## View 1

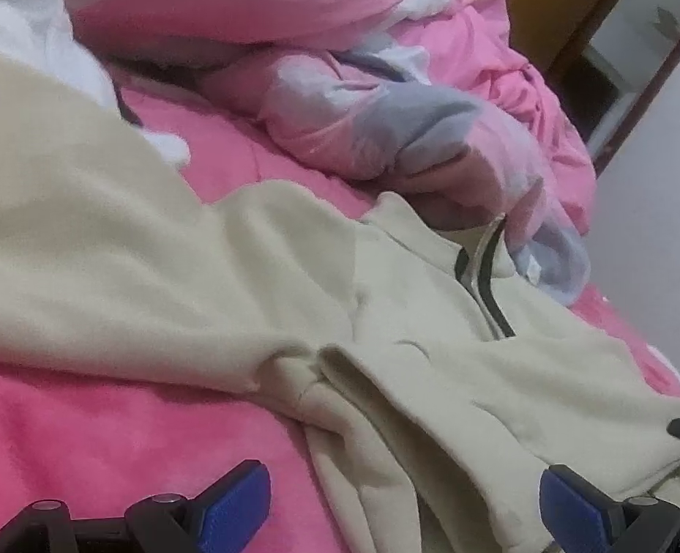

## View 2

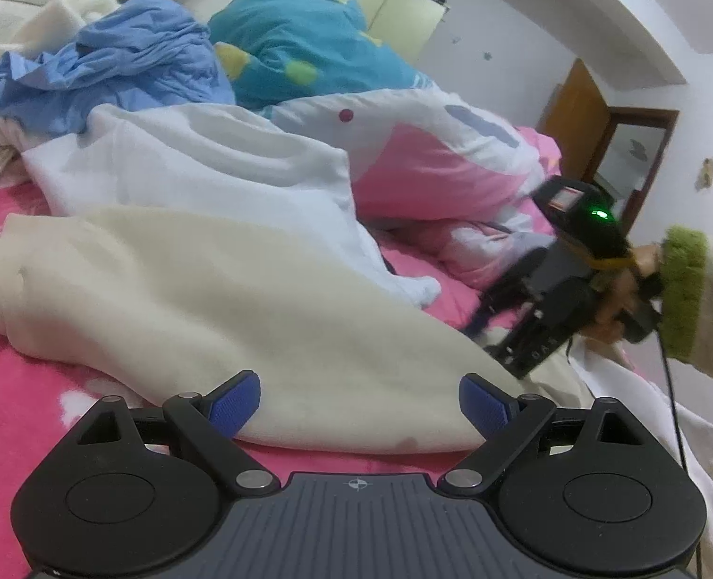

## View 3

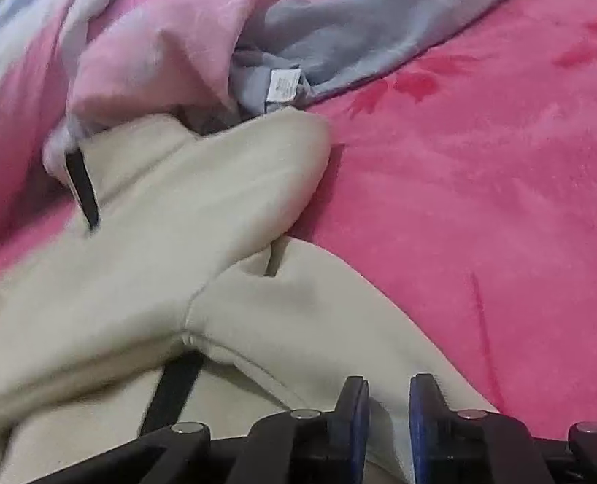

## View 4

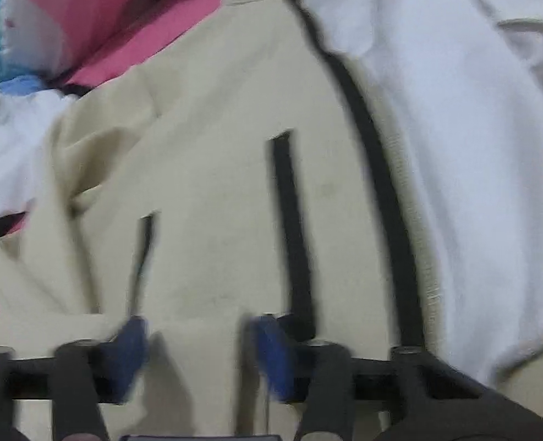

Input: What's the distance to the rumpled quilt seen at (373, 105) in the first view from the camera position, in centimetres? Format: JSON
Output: {"answer_cm": 54}
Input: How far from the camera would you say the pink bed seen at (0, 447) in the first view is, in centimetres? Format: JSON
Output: {"answer_cm": 12}
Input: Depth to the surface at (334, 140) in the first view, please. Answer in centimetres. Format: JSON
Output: {"answer_cm": 54}
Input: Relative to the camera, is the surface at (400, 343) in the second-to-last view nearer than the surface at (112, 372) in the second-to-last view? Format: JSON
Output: {"answer": true}
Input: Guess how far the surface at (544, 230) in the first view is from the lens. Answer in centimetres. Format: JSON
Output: {"answer_cm": 65}
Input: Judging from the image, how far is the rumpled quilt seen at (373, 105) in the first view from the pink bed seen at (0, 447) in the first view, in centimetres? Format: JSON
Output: {"answer_cm": 49}
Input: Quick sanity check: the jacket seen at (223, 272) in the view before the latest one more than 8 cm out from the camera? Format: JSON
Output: {"answer": true}
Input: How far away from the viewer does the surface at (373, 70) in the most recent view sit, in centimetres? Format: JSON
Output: {"answer_cm": 22}
